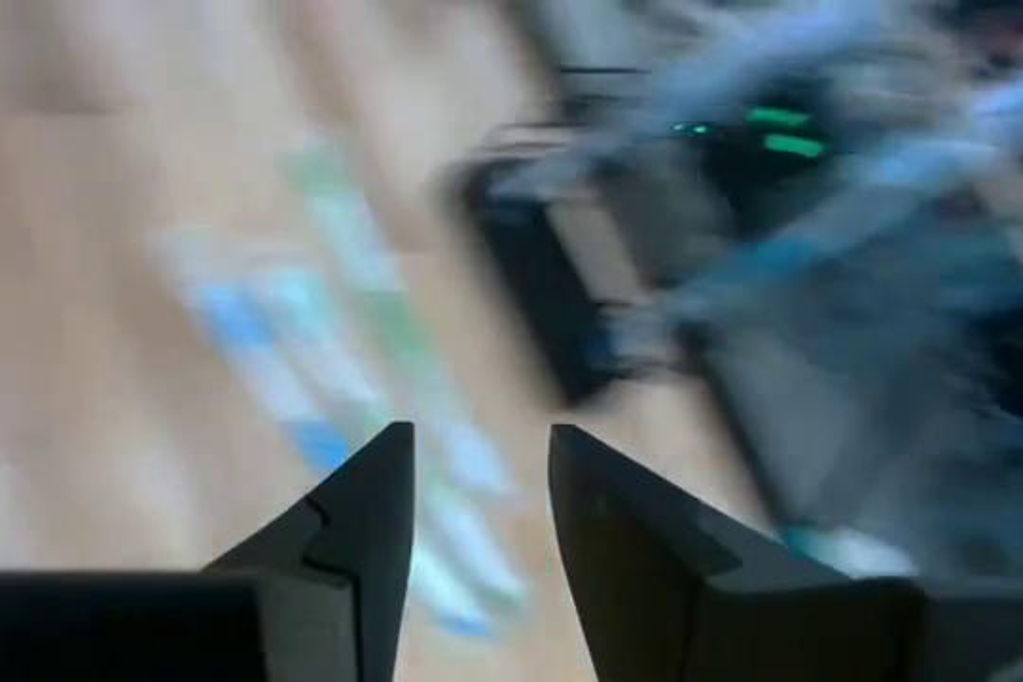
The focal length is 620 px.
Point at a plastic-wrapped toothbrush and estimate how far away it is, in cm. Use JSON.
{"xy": [334, 196], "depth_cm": 30.4}
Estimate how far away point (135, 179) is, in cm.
24.7
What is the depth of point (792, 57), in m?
0.259
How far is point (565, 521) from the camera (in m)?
0.094
